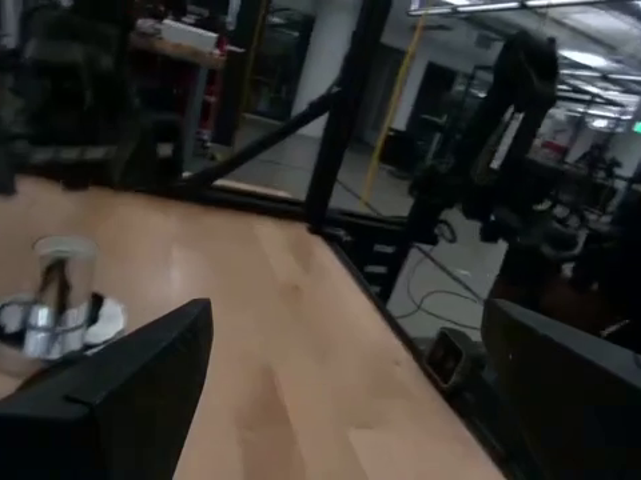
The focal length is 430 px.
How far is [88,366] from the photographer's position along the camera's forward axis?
6.9 centimetres

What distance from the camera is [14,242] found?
0.446 m

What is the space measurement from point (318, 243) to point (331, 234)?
0.054 meters

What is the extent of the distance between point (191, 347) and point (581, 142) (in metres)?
5.208

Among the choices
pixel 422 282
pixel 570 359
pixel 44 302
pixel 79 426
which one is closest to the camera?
pixel 79 426

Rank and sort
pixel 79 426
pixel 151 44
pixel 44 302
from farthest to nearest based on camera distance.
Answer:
pixel 151 44 > pixel 44 302 > pixel 79 426

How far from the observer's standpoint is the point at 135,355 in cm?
7.4

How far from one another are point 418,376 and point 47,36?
45.9cm

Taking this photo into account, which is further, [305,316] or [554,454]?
[305,316]

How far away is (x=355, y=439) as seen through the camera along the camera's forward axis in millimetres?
335

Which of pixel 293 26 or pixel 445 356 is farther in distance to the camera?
pixel 293 26

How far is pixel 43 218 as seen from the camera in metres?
0.513

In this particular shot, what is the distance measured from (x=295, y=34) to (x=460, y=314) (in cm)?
364.6

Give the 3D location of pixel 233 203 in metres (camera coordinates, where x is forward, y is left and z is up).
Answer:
(0.746, 0.151, 0.063)

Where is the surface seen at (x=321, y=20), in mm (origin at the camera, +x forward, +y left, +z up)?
(4737, -6, 2407)

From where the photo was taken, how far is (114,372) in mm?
67

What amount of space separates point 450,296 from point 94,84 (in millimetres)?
2530

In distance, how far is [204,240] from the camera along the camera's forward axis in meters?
0.594

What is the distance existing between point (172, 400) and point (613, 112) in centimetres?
558.6

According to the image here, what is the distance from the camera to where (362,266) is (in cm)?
84.8

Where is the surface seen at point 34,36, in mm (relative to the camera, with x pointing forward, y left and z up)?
(347, 236, 168)

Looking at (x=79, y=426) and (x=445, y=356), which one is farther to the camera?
(x=445, y=356)

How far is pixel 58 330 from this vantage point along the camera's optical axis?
0.311 m
